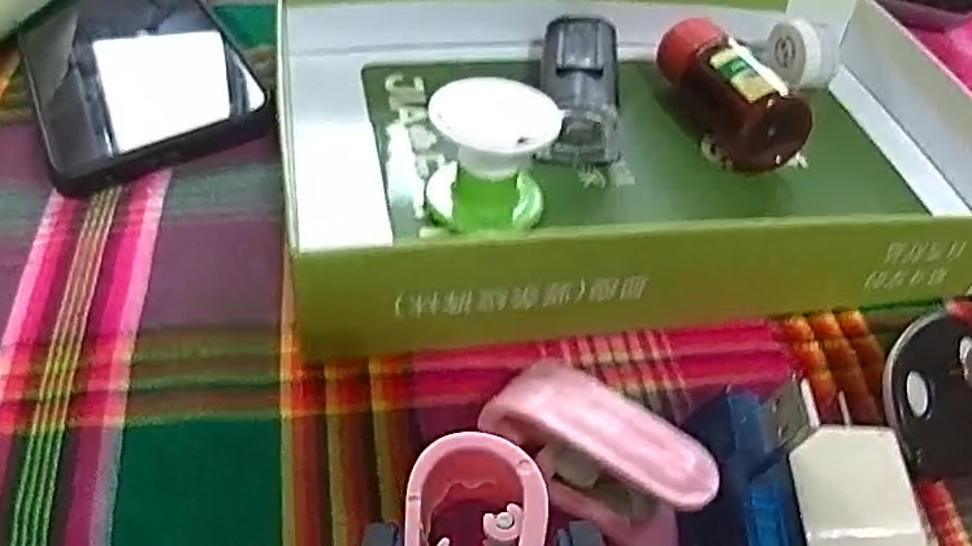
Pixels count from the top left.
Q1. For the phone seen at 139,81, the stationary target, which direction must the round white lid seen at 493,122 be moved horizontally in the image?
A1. Left

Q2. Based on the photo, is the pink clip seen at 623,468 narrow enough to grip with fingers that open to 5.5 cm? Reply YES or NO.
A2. YES

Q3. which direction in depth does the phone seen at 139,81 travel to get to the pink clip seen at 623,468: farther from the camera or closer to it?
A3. Closer

